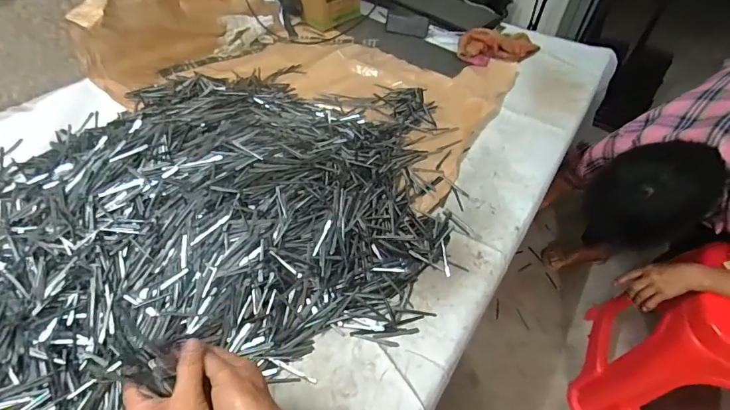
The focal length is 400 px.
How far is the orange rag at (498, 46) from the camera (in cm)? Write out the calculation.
Endpoints: (458, 46), (539, 47)
Physical size ≈ 22.7 cm
Apparent size = √((539 - 458)² + (47 - 46)²) = 81 px
Depth = focal length · physical size / apparent size = 400 · 22.7 / 81 = 112.1 cm
